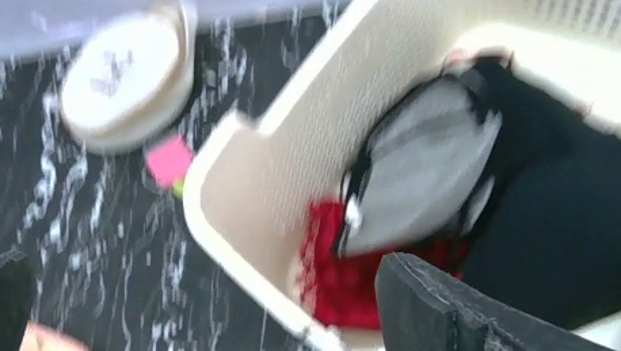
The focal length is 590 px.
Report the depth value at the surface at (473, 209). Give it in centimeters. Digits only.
43.9

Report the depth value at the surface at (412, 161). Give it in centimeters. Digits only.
48.9

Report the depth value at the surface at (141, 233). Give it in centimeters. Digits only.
57.2

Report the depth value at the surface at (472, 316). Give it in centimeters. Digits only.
10.1

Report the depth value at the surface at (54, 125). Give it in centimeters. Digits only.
66.5

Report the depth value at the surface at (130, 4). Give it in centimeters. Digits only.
69.8

